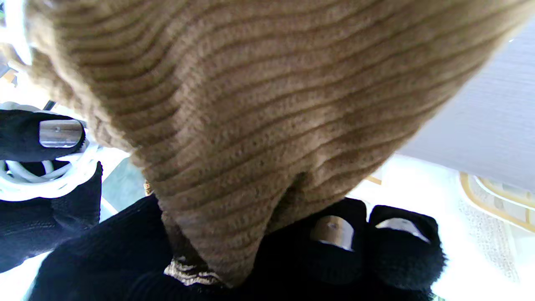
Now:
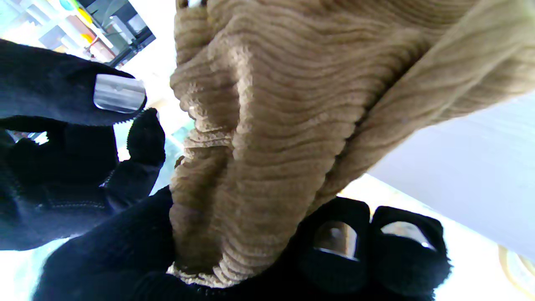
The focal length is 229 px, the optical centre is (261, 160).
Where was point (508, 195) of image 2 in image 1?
[455, 123]
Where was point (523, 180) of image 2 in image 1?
[462, 106]
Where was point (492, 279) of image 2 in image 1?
[459, 201]
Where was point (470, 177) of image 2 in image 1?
hidden
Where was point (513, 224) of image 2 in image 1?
[466, 148]
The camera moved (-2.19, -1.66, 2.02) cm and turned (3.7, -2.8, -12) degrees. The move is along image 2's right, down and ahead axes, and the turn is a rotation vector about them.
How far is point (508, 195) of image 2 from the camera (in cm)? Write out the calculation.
In image 1: (455, 123)
Lens distortion: too large to triangulate
Depth: about 27.1 cm
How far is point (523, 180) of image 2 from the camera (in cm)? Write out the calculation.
In image 1: (462, 106)
Lens distortion: too large to triangulate
Depth: about 24.3 cm
